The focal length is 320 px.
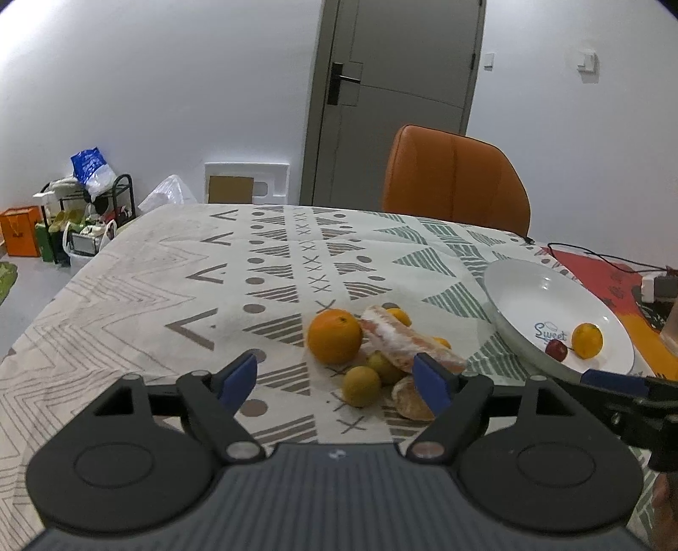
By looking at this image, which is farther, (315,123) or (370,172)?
(370,172)

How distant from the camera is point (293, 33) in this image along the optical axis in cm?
120.6

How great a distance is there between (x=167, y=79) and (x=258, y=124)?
594mm

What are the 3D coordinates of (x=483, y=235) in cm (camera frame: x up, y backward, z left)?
(8.5, -51.8, -26.4)

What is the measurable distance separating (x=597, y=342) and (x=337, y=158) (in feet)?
5.149

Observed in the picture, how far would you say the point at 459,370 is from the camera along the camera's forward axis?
19.8cm

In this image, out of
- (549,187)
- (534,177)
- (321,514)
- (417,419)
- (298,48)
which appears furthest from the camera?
(298,48)

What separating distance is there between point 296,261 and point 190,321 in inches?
5.79

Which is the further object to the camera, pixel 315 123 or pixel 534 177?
pixel 315 123

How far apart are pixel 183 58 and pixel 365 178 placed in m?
1.225

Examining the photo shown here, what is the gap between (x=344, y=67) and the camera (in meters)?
1.338

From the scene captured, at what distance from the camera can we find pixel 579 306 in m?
0.316

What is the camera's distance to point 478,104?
4.661ft

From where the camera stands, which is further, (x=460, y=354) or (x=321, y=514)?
(x=460, y=354)

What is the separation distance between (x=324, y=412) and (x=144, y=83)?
184.2cm

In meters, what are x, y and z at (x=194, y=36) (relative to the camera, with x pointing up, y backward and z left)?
(1.267, -1.123, 0.729)

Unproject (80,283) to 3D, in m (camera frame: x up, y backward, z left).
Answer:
(0.000, -0.258, 0.278)

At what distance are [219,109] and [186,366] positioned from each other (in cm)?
159.2

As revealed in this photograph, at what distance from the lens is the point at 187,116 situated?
1.363 metres

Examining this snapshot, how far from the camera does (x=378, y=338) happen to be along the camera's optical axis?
213 millimetres

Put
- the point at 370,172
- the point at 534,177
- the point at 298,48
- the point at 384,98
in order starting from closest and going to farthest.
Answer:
the point at 534,177 → the point at 298,48 → the point at 384,98 → the point at 370,172

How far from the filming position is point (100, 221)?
1.361 meters

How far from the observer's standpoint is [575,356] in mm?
260
